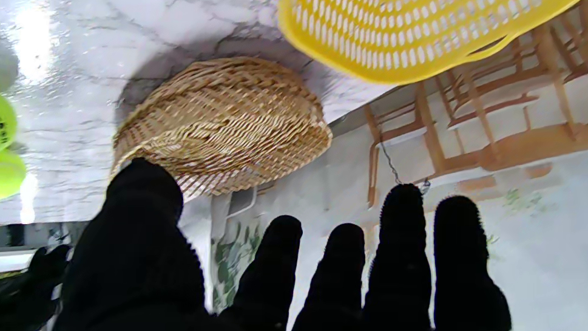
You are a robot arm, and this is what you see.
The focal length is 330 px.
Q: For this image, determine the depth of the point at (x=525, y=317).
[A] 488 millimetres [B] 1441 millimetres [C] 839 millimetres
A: [A]
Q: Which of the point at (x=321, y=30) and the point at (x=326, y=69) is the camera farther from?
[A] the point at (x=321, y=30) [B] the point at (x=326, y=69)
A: [B]
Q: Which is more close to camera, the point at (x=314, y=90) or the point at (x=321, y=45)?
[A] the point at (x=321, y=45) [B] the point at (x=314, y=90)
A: [A]
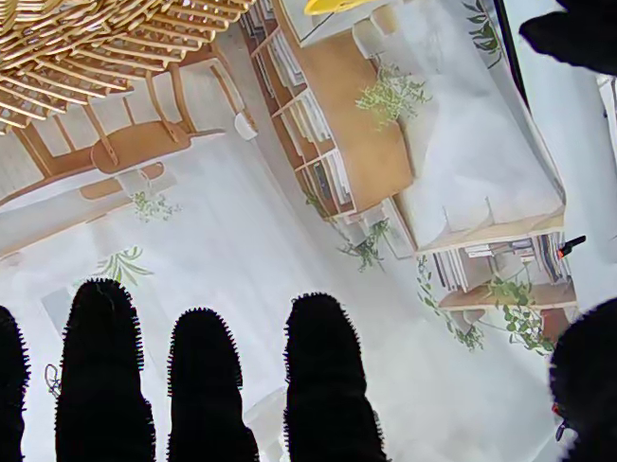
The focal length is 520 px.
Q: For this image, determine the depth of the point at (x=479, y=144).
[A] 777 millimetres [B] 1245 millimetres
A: [B]
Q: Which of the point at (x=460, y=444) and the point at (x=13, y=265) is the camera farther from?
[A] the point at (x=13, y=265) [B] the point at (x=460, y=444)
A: [B]
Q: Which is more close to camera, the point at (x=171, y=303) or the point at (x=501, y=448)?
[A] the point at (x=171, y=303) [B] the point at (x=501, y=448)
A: [A]
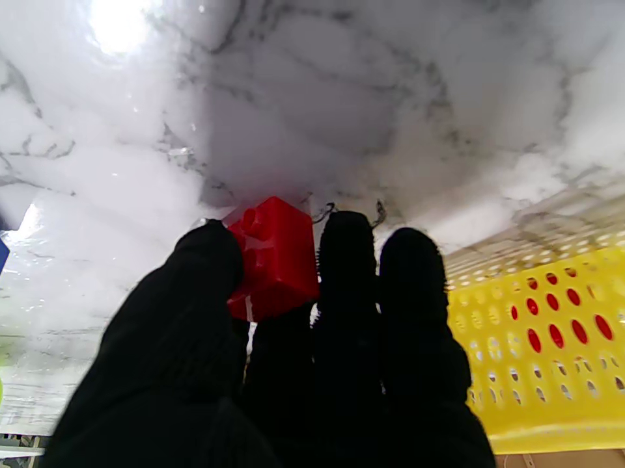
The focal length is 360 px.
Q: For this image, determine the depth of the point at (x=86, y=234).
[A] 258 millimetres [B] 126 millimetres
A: [B]
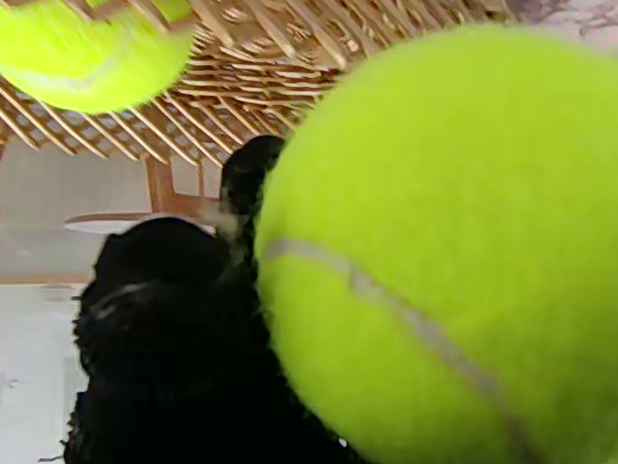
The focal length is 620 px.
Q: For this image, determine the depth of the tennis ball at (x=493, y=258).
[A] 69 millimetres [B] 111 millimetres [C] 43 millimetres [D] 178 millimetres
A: [A]
